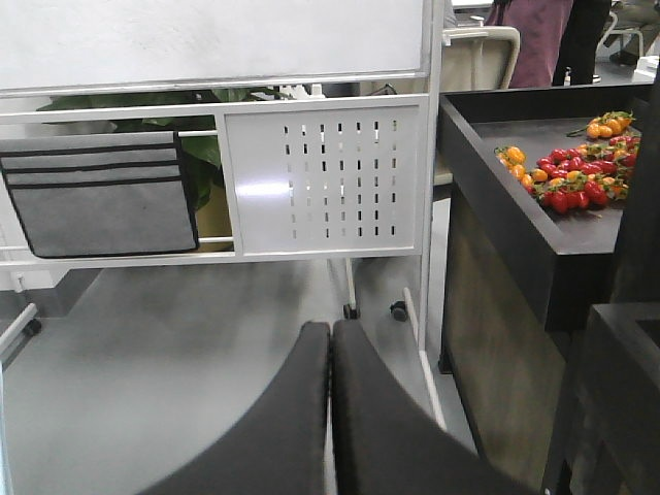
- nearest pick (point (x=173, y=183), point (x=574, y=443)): point (x=574, y=443)
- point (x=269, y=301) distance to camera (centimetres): 181
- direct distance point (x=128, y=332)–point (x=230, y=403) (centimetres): 52
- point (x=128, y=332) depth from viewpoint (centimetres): 168
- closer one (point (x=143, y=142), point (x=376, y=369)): point (x=376, y=369)
